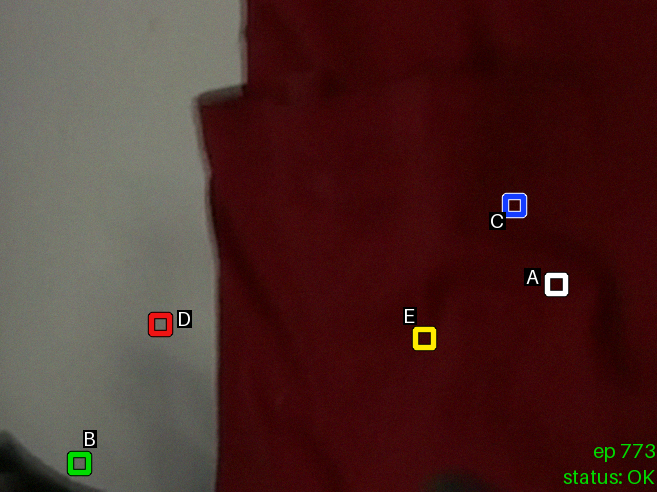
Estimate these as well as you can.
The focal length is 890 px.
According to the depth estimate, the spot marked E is 296 millimeters from the camera.
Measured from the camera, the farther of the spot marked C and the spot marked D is the spot marked D.
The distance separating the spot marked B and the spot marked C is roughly 411 millimeters.
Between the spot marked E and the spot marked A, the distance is 57 millimeters.
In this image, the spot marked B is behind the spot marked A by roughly 317 millimeters.
